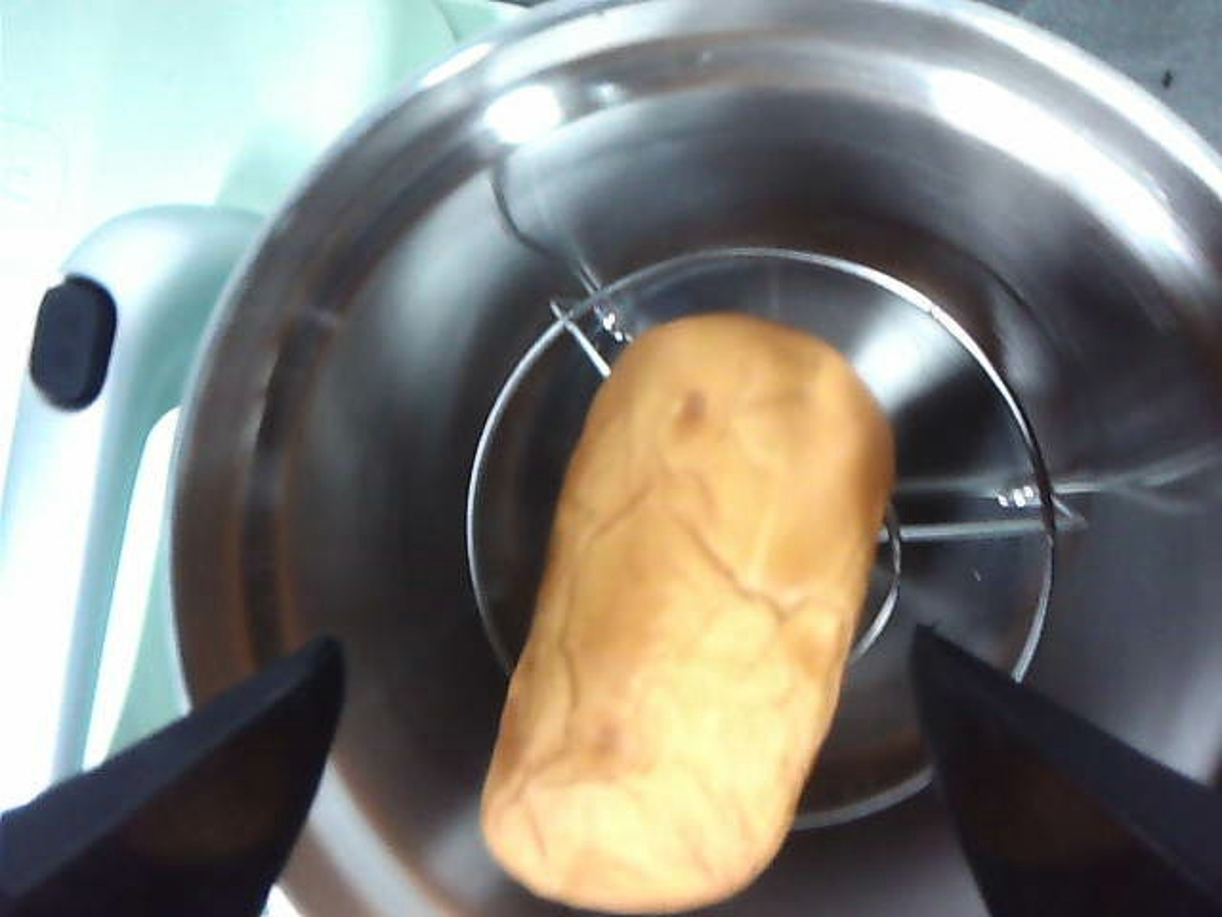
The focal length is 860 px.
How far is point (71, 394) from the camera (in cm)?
14.6
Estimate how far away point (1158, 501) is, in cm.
12.0
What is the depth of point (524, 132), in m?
0.128
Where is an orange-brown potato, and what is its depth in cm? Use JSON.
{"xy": [692, 604], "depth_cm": 11.0}
